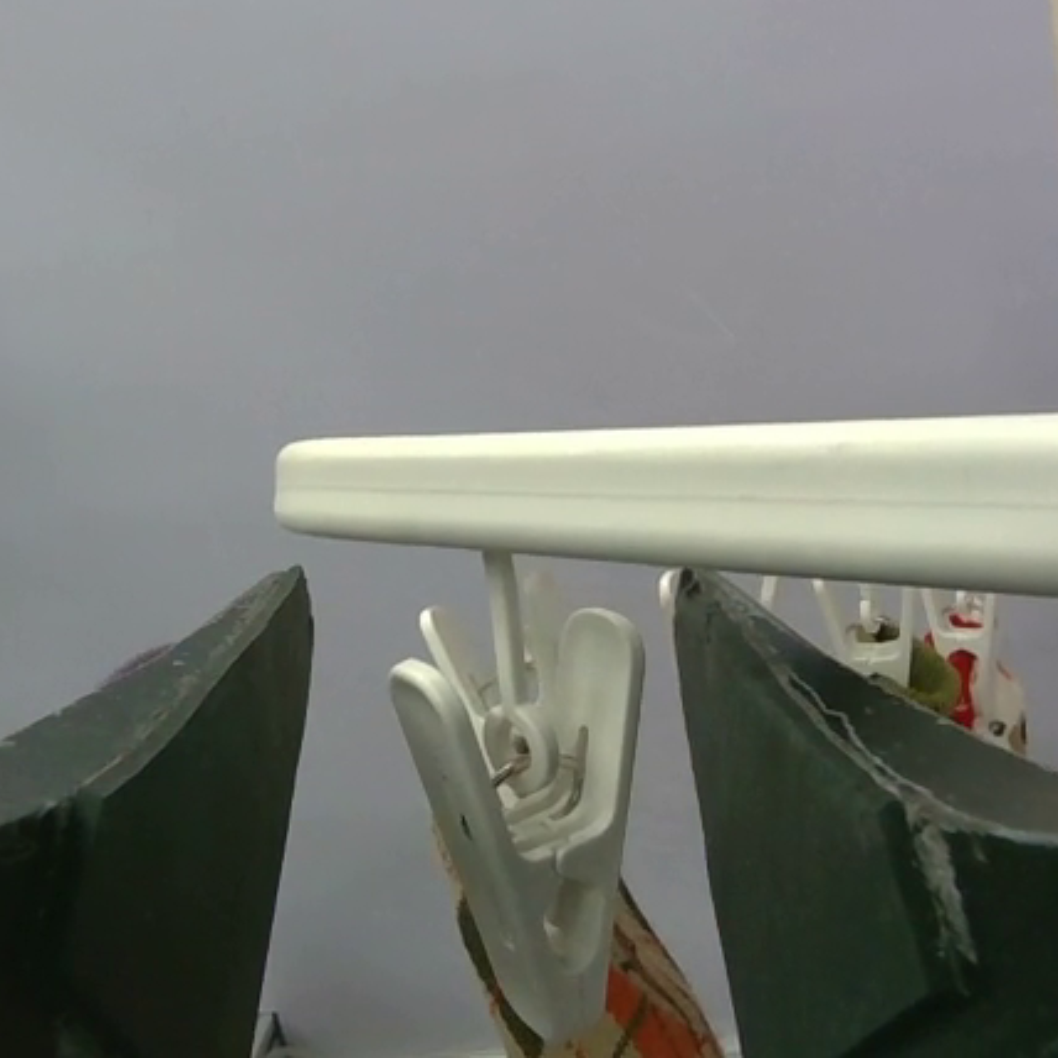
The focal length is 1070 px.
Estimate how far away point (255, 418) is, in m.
0.69
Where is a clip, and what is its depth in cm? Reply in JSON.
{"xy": [527, 735], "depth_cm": 13.3}
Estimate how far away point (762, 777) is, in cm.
9.9
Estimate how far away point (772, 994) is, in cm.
9.6
